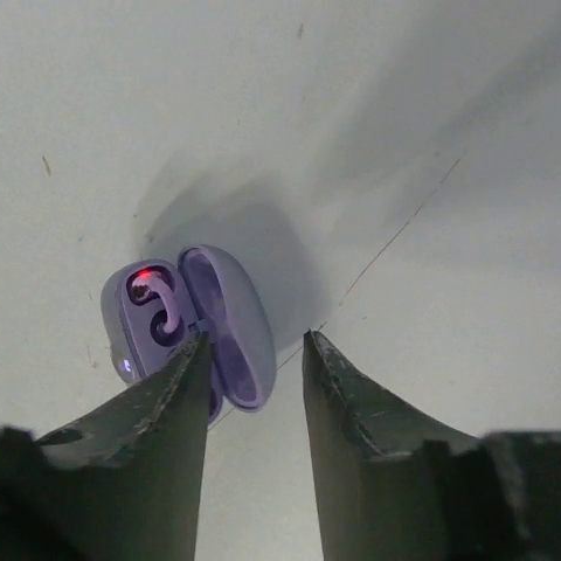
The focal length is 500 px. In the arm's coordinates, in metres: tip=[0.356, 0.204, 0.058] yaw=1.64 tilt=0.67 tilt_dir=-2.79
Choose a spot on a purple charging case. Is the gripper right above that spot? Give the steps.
Purple charging case: at (215, 295)
Where the gripper would land: (281, 303)
Error right in the picture ≈ -0.020 m
Error up in the picture ≈ 0.006 m
Picture right, in the arm's axes = (cos(yaw), sin(yaw)) = (cos(1.64), sin(1.64)) = (-0.069, 0.998)
Picture up, in the arm's axes = (-sin(yaw), cos(yaw)) = (-0.998, -0.069)
Move = error right × picture right + error up × picture up = -0.020 × (-0.069, 0.998) + 0.006 × (-0.998, -0.069) = (-0.005, -0.020) m
New position = tip + move = (0.356, 0.204) + (-0.005, -0.020) = (0.351, 0.184) m
Length of the move = √((-0.005)² + (-0.020)²) = 0.021 m
Lined up (within 0.02 m)? 0.021 ≥ 0.02, so no
